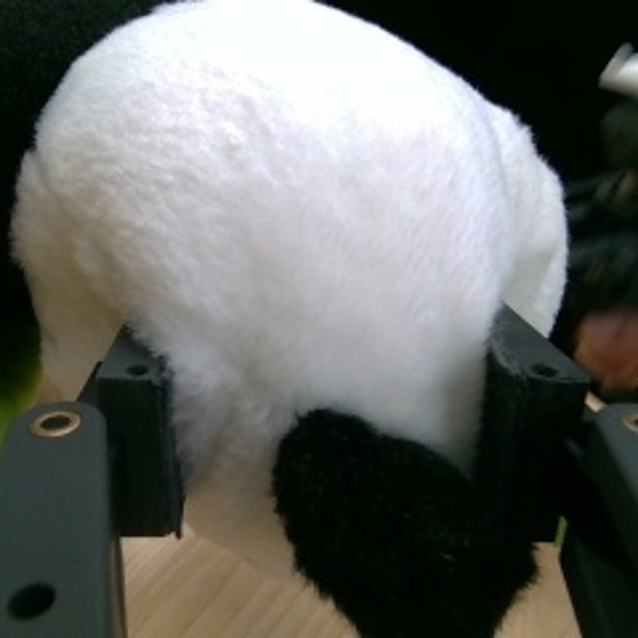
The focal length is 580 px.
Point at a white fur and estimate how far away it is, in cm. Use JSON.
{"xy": [291, 200], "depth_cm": 7.9}
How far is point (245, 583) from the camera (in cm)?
22.2
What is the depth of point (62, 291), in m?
0.098
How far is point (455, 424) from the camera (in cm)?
8.5
